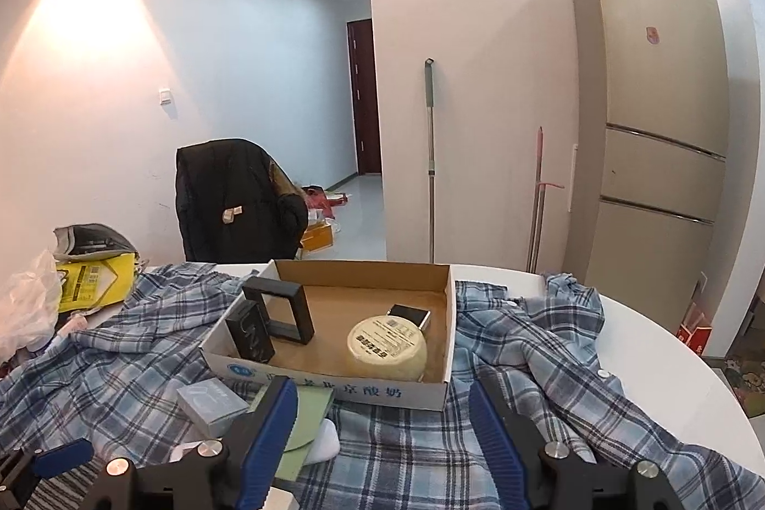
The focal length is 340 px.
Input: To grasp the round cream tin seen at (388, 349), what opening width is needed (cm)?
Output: I'd estimate 7 centimeters.
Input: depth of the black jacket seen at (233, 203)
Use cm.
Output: That's 139 centimeters.
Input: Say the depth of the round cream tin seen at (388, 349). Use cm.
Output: The camera is 28 centimeters from the round cream tin seen at (388, 349).
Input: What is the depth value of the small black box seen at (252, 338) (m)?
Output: Somewhere near 0.31 meters.
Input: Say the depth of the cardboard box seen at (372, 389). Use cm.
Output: 27 centimeters or so.
